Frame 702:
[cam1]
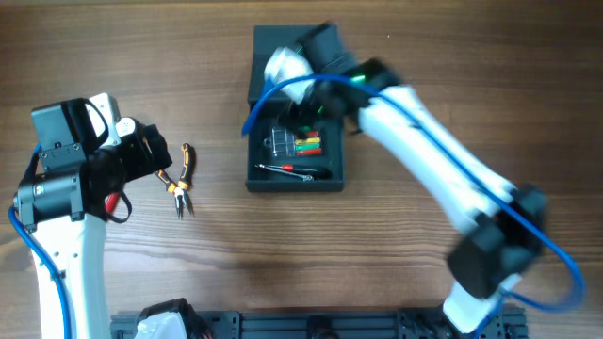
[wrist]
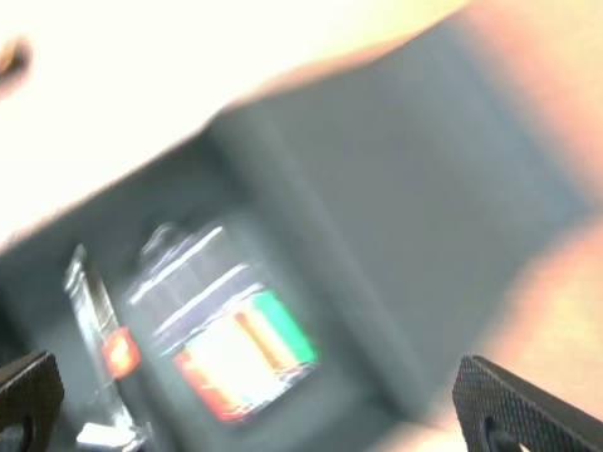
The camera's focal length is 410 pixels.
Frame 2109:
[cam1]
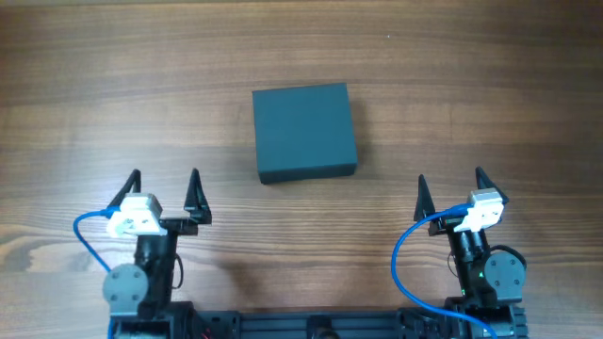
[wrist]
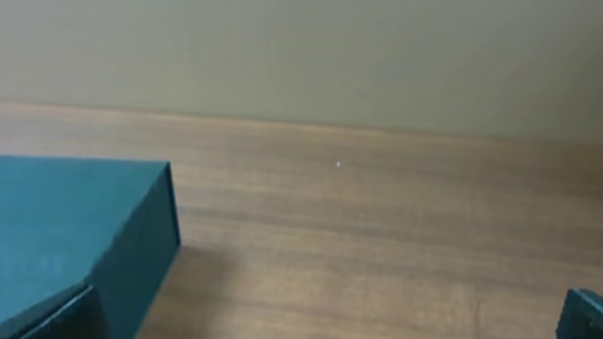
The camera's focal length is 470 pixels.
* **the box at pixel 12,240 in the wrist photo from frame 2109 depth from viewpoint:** 29 cm.
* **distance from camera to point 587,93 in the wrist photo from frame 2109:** 55 cm.
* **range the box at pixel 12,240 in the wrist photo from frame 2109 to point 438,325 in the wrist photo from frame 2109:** 28 cm.
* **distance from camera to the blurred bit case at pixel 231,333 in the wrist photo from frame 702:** 27 cm.
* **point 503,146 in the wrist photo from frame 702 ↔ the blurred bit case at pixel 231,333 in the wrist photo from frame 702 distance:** 24 cm.
